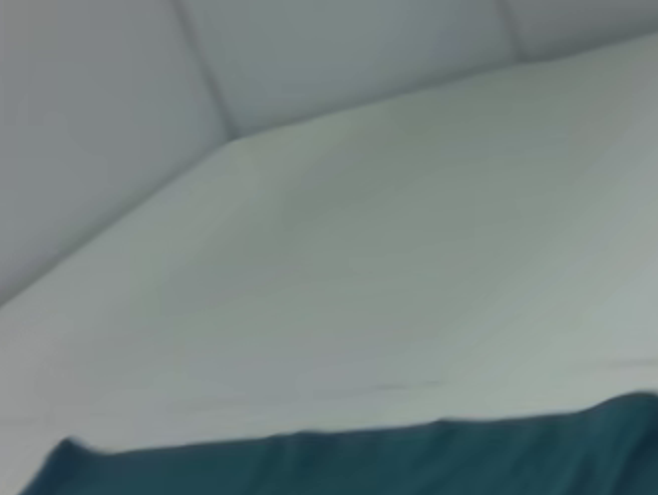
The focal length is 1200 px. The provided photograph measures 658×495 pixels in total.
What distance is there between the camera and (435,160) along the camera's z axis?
1.015 metres

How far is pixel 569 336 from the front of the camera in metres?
0.612

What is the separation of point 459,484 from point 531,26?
724 mm

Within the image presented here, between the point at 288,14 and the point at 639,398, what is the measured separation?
84.0 cm

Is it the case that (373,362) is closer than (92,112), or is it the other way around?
(373,362)

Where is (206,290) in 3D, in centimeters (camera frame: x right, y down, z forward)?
(-9.5, 3.3, 94.0)

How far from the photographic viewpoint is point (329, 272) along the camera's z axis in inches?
33.74

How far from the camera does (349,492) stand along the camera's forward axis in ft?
1.841

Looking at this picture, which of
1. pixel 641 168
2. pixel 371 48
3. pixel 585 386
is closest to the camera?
pixel 585 386

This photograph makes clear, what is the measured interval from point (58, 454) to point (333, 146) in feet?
1.813

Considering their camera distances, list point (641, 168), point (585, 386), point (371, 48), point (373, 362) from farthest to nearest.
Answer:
point (371, 48) → point (641, 168) → point (373, 362) → point (585, 386)

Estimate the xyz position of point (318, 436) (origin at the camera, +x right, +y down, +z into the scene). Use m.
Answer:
(-0.006, 0.097, 0.626)

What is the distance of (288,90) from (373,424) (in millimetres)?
776

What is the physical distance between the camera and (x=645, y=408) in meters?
0.521

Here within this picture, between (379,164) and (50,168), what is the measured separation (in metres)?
0.360

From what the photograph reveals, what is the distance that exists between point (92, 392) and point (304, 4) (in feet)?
1.910

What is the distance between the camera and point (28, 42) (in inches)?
47.63

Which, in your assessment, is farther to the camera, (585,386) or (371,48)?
(371,48)

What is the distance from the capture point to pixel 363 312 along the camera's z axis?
2.493ft

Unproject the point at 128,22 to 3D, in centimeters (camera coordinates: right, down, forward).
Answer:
(-21.9, -24.5, 131.5)

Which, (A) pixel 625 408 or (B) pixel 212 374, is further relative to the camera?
(B) pixel 212 374

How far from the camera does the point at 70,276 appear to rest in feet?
3.795

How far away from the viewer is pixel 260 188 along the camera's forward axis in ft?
3.835
